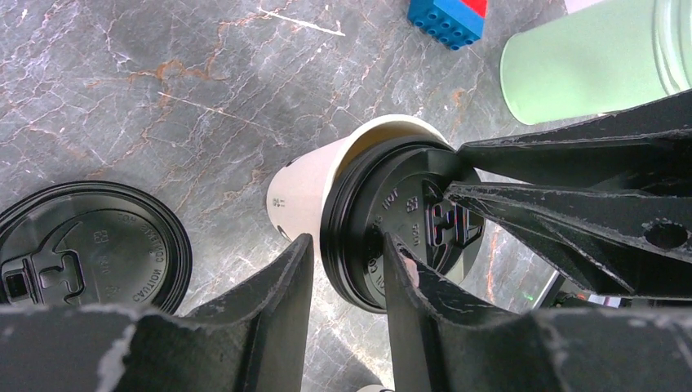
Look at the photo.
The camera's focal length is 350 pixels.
Relative to the gripper, how far over to the left or right is the lid seen at (95, 242), in millimeters? No need to be exact. -> It comes to 136 mm left.
Along the approach vector, what's the offset from the TCP to the lid seen at (95, 242), in millimeters? No need to be exact. -> The lid seen at (95, 242): 20 mm.
